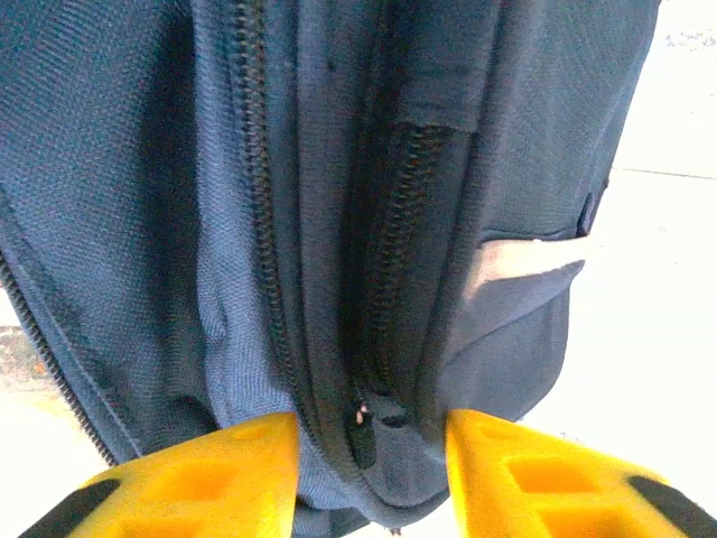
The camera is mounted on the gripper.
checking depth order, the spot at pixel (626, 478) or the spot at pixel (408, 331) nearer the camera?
The spot at pixel (626, 478)

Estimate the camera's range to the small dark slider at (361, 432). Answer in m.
0.092 meters

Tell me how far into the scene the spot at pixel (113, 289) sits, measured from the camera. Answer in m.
0.085 meters

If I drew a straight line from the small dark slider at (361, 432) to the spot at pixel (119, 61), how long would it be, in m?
0.081 meters

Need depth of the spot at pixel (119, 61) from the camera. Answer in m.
0.070 meters

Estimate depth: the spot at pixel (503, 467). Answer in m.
0.066 meters

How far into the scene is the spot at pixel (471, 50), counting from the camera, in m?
0.069 meters

